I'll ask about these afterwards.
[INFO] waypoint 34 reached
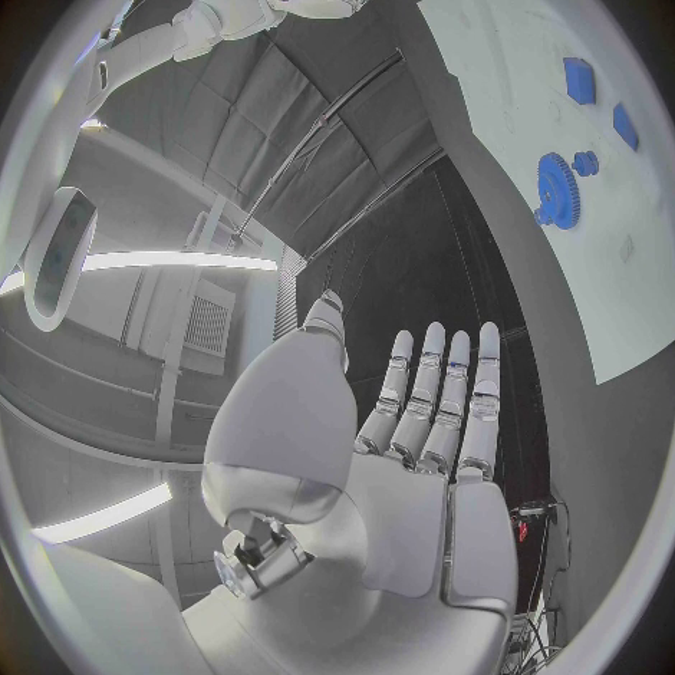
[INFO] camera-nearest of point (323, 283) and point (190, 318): point (323, 283)
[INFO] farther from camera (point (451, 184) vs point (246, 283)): point (246, 283)
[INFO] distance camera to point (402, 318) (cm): 77
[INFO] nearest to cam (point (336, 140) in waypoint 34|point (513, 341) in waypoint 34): point (513, 341) in waypoint 34
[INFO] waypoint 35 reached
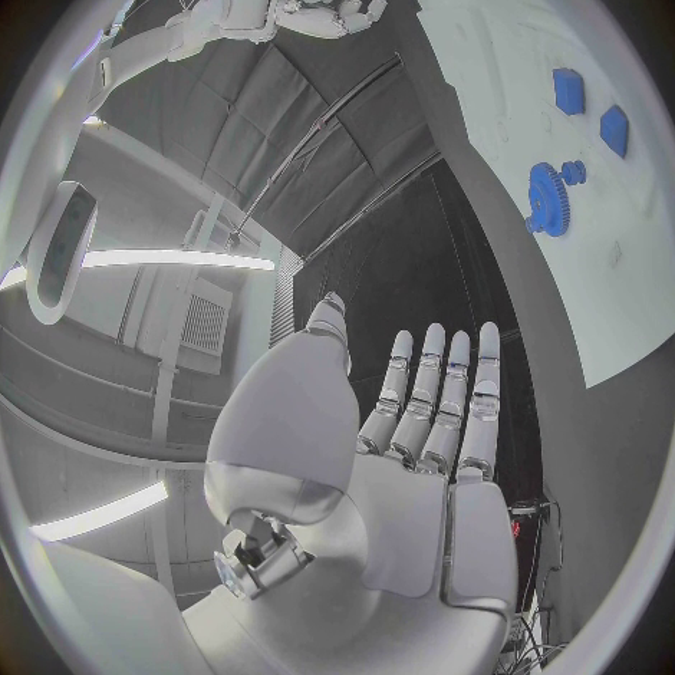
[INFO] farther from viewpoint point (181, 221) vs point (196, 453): point (181, 221)
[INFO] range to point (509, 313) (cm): 53
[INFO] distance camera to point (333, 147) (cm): 89
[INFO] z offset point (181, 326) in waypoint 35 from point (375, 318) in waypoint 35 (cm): 59
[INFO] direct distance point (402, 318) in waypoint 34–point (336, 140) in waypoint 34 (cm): 83
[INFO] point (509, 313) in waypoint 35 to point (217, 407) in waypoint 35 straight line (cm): 217
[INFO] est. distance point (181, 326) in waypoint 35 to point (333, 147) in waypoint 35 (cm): 166
